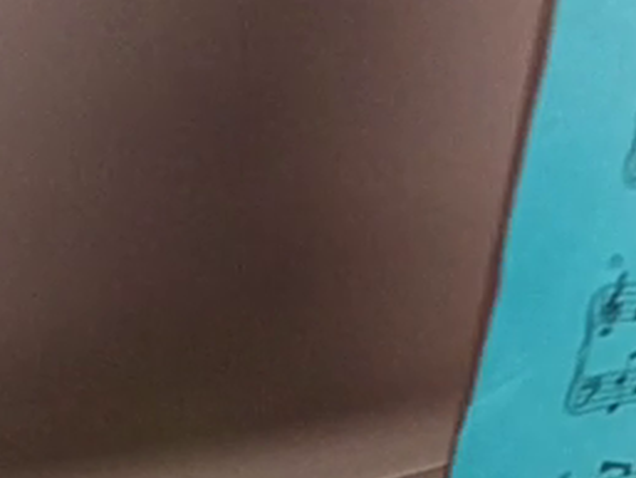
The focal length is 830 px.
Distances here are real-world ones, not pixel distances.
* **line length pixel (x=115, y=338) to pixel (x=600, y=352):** 21.5 inches
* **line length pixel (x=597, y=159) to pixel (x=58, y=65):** 18.6 inches
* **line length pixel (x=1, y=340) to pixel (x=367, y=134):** 12.8 inches
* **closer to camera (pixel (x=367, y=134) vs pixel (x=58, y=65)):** pixel (x=58, y=65)
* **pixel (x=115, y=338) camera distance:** 24.9 inches
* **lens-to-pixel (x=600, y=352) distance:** 5.1 inches
